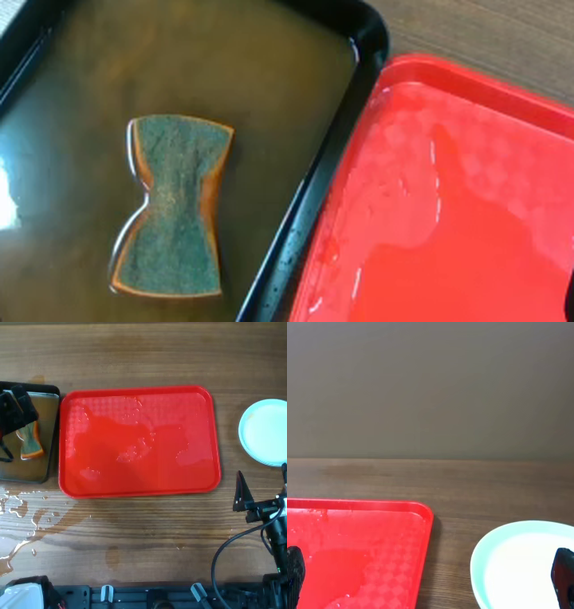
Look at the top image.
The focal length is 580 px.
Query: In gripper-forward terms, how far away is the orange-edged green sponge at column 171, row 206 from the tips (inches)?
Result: 6.5 inches
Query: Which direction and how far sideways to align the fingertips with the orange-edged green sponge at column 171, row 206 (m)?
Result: 0.055 metres left
